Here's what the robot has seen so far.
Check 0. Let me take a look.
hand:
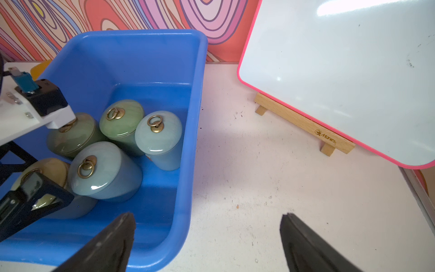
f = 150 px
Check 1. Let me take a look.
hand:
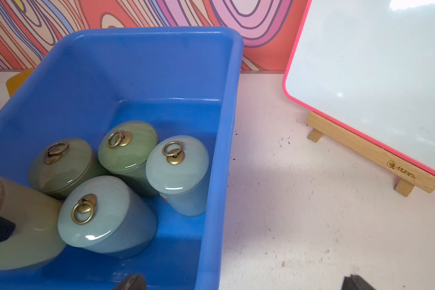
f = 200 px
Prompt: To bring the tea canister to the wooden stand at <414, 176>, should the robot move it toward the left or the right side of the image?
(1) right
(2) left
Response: 1

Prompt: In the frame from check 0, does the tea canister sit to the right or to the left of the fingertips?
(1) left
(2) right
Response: 1

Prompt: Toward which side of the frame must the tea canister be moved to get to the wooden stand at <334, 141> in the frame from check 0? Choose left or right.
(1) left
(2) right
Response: 2

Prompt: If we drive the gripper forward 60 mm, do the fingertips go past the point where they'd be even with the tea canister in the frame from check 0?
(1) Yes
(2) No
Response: 2

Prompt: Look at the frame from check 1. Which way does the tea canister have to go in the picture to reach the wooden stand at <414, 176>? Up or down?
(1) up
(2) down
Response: 1

